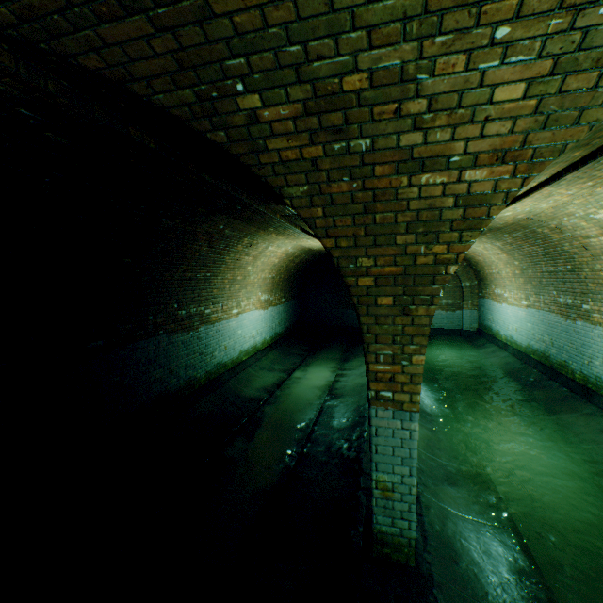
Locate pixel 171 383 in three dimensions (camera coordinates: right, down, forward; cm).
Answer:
(-300, 190, 694)

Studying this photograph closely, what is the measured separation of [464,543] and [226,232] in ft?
22.1

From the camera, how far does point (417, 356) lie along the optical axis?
274 cm

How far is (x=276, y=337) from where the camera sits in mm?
13898

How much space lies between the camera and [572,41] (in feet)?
4.53

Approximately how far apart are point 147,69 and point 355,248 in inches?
69.6

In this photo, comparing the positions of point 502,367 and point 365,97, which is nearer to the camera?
point 365,97

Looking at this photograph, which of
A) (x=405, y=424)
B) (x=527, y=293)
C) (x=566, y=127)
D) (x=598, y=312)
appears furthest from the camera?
(x=527, y=293)

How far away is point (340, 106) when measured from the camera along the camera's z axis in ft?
5.77

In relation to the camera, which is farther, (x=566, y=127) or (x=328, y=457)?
(x=328, y=457)

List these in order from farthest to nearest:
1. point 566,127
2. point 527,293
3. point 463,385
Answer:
point 527,293 > point 463,385 > point 566,127

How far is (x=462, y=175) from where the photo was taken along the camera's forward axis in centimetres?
199

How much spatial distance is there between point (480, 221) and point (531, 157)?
1.53 feet

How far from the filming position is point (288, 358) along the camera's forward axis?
12.7 meters

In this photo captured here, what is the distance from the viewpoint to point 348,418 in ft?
23.2

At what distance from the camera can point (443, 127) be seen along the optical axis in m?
1.78

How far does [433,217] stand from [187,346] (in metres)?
6.73

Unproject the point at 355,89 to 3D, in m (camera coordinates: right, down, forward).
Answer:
(0.30, -1.17, 1.66)

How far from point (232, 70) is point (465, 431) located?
7561 millimetres

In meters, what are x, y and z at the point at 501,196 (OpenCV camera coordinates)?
(1.36, -0.71, 2.04)

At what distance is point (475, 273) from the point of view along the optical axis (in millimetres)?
15523

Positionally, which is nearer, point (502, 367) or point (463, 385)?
point (463, 385)

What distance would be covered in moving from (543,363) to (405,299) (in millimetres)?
9791
